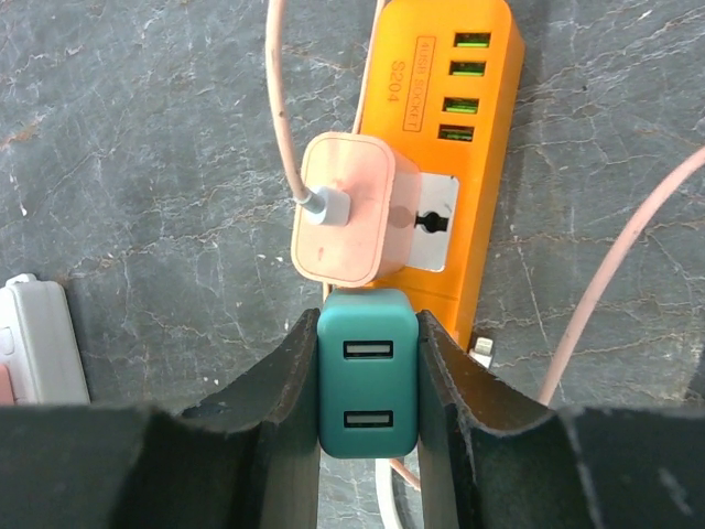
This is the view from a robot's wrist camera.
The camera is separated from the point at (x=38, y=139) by 0.311 metres.
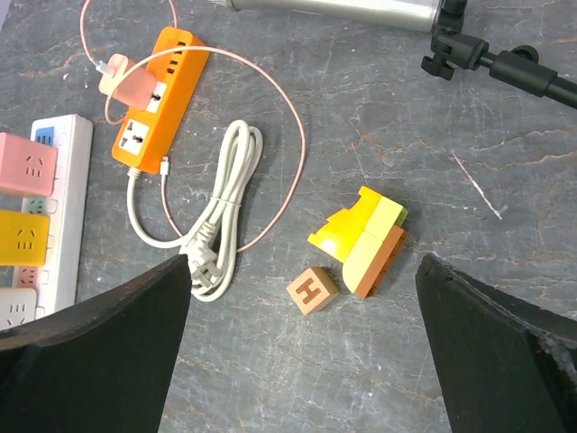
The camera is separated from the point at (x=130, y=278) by 0.451 metres.
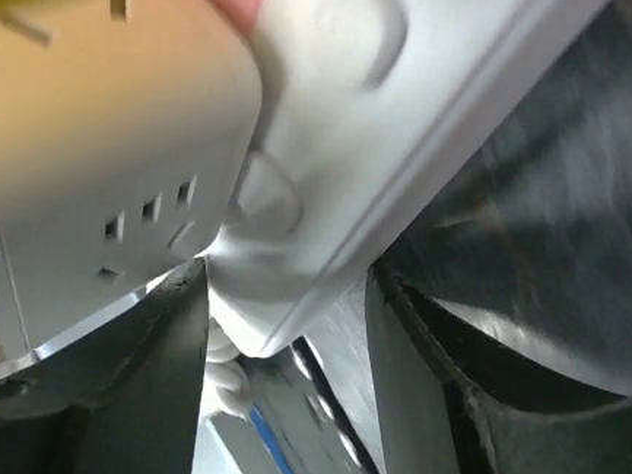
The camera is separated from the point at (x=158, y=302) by 0.112 metres.
